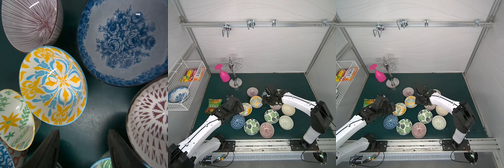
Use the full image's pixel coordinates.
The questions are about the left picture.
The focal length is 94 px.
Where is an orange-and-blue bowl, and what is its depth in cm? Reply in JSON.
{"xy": [53, 85], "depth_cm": 20.1}
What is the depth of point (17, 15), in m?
0.18
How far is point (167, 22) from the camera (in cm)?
12.4
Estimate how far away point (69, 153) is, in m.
0.22
